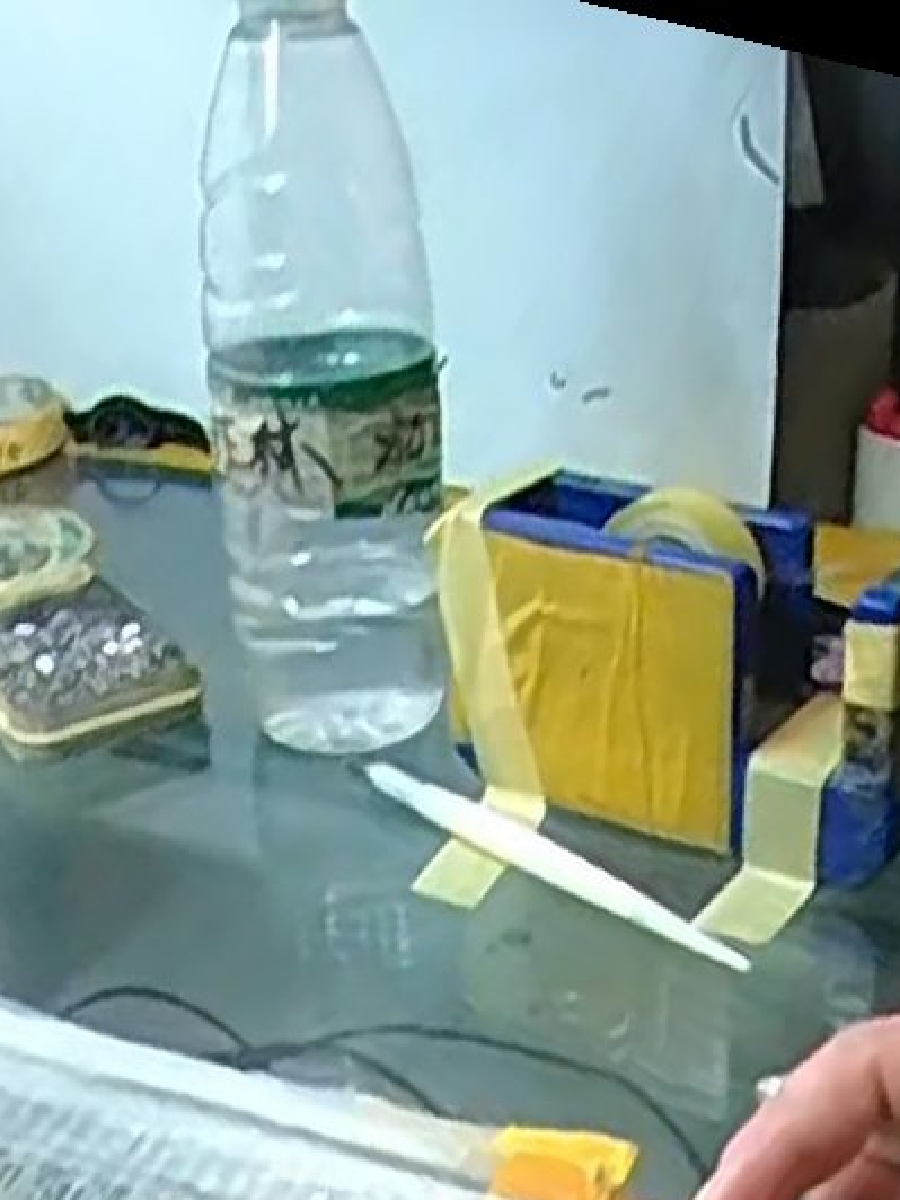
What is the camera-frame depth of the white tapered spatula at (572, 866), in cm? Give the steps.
Edge pixels: (365, 766), (749, 967)
Physical size across the view ≈ 11.3 cm
Size in pixels = √((749 - 365)² + (967 - 766)²) = 433 px
Focal length ≈ 1750 px
Distance from the camera = focal length · physical size / size in pixels = 1750 · 11.3 / 433 = 45.7 cm
